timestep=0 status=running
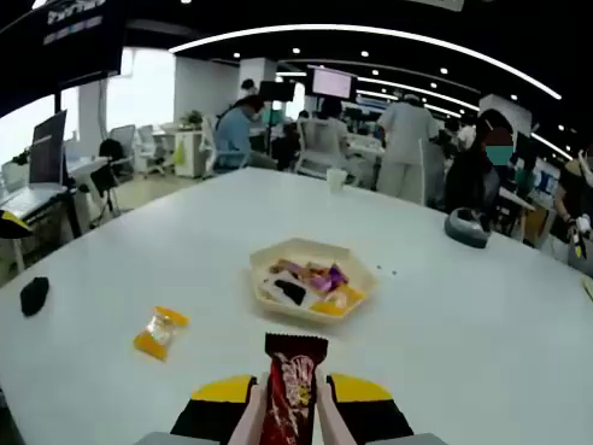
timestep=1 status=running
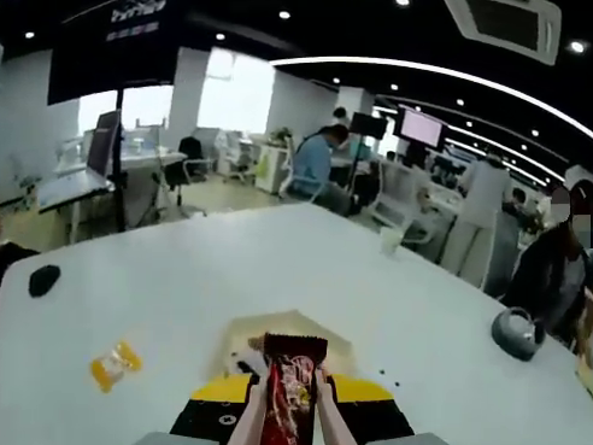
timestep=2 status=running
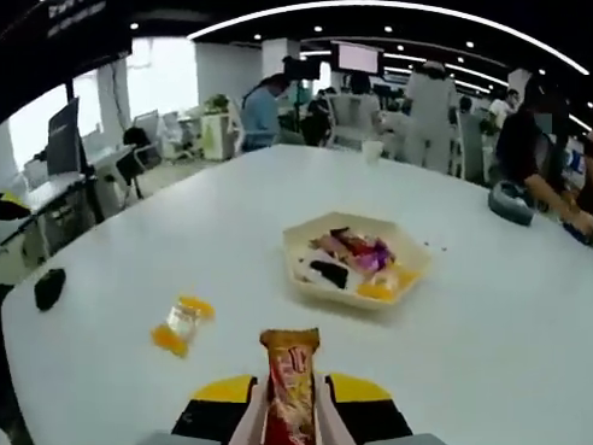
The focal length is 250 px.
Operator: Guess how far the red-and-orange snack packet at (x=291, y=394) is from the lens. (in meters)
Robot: 0.10 m.
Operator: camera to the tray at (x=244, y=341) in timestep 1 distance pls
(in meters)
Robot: 0.35 m.
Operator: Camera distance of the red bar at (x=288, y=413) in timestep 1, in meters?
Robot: 0.09 m.
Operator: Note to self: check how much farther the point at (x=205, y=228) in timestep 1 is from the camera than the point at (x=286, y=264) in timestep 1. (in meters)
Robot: 0.11 m.
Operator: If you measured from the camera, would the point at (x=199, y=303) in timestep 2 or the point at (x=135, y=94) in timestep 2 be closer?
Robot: The point at (x=199, y=303) in timestep 2.
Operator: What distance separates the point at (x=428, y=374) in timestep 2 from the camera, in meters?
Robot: 0.20 m.
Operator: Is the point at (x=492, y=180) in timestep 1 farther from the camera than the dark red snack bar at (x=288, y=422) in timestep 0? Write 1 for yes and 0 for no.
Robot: 1
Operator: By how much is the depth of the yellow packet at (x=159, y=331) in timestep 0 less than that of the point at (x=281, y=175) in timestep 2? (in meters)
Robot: 0.45 m.
